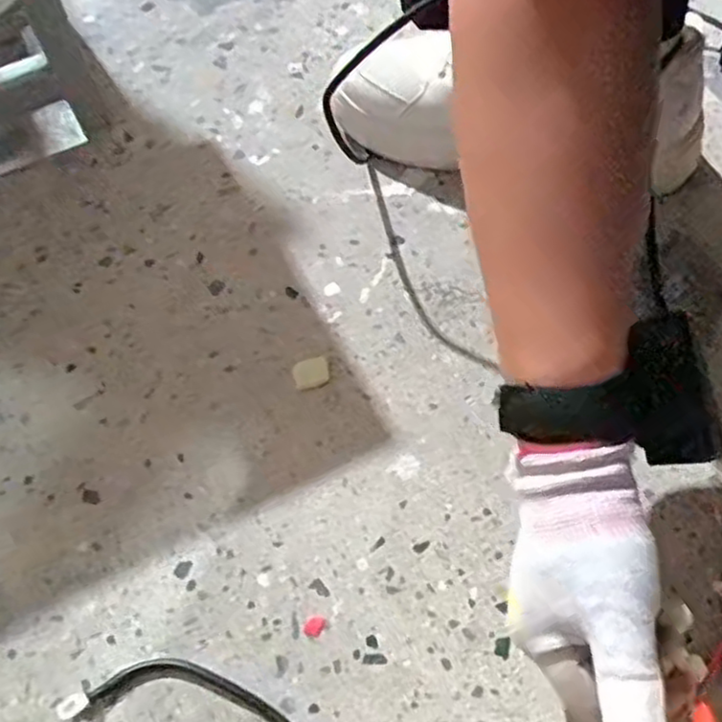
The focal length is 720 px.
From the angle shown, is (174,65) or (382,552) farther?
(174,65)

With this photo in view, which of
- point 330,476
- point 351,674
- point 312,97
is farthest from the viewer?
point 312,97

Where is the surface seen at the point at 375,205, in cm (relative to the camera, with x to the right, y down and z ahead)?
(1.1, -11.5, 52.8)

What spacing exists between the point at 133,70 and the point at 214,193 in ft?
0.495

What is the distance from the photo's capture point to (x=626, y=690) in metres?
0.268

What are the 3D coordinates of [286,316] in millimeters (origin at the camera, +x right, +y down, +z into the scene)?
(-50, -30, 482)

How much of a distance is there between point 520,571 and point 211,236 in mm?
323

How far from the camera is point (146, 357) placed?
1.515 feet

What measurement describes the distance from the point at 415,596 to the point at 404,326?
174 millimetres

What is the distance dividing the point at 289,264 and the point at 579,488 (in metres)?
0.274

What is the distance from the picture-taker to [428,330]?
477 mm

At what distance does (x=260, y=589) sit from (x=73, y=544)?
11.2cm

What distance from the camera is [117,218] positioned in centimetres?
51.7

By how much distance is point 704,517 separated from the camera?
1.362 feet

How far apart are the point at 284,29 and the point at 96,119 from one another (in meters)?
0.188

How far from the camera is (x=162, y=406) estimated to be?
44.6 cm

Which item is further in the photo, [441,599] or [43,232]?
[43,232]

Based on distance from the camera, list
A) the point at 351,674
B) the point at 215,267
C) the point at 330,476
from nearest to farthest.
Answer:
1. the point at 351,674
2. the point at 330,476
3. the point at 215,267

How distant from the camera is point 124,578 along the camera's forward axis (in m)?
0.397

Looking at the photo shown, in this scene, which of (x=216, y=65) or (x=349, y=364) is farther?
(x=216, y=65)

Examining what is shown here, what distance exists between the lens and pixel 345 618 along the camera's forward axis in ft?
1.261

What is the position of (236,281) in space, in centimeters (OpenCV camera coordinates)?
(-8.5, -5.5, 49.3)

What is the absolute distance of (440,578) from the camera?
0.395 m
